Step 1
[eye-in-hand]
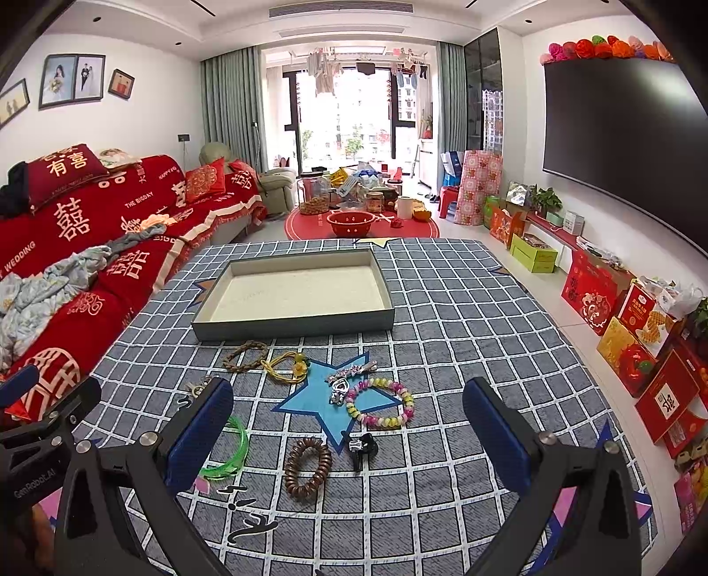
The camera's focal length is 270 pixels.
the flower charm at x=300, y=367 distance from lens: 0.310m
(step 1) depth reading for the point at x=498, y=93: 1.827m
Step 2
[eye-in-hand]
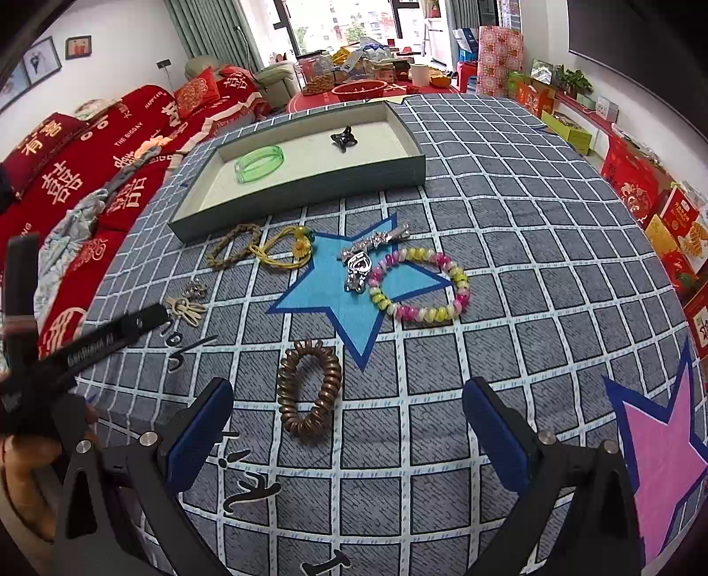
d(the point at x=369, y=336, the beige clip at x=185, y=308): 0.172m
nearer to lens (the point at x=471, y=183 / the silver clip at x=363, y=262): The silver clip at x=363, y=262
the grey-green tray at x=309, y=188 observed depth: 0.246m
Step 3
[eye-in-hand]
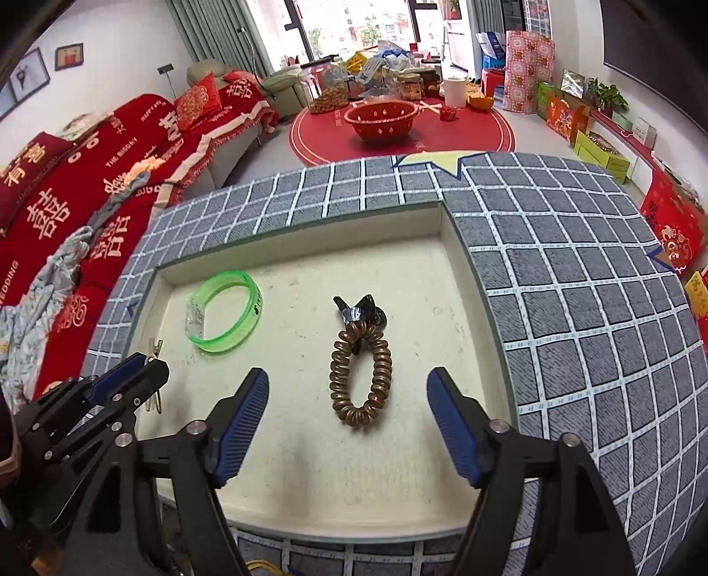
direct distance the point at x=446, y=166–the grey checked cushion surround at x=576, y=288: 0.198m
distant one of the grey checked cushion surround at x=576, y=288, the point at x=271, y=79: The point at x=271, y=79
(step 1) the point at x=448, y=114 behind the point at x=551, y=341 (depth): 2.339m
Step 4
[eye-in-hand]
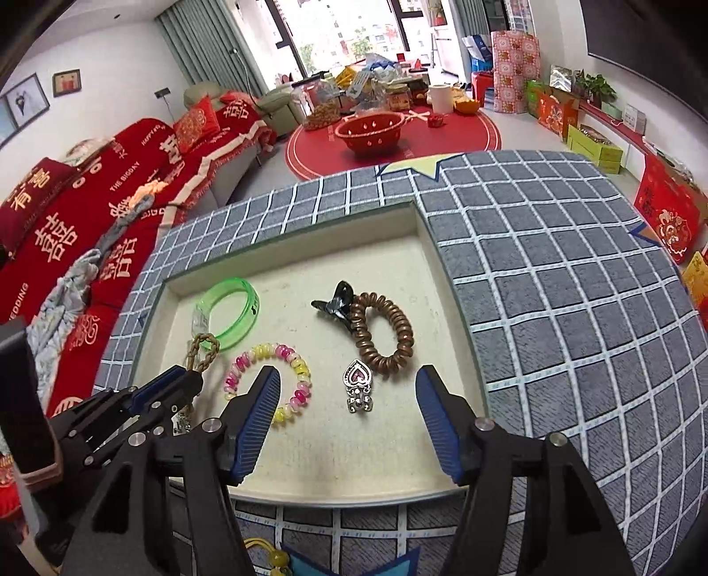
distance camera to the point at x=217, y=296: 0.258m
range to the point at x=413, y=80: 0.787m
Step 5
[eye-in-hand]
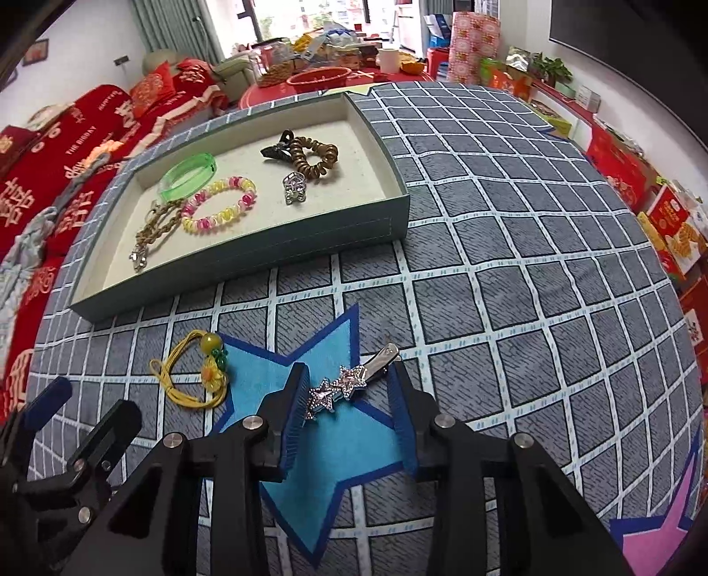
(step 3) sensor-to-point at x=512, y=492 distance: 0.047m
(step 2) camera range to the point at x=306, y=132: 0.368m
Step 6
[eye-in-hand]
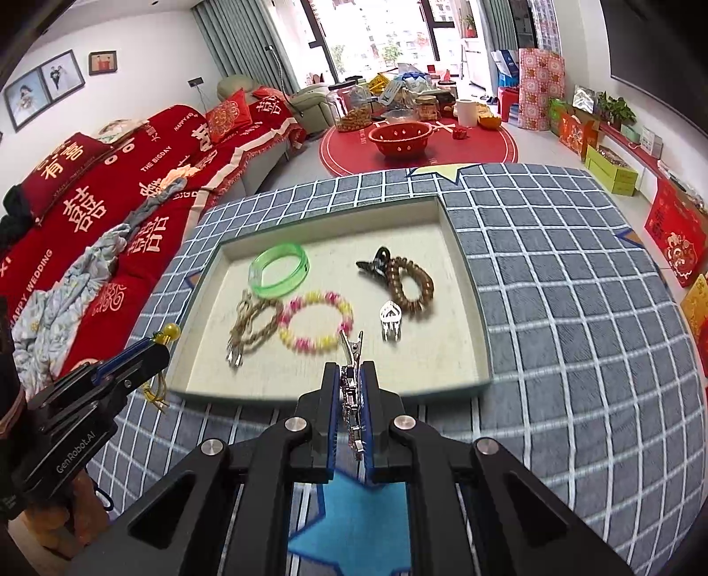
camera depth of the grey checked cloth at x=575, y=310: 0.183m
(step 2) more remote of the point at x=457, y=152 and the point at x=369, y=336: The point at x=457, y=152
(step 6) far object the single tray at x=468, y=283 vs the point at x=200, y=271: The point at x=200, y=271
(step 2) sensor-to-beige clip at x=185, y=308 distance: 0.224m
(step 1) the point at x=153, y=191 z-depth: 1.573m
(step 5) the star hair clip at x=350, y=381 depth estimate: 0.125m
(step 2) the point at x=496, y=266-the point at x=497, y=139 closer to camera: The point at x=496, y=266
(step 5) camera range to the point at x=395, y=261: 0.159m
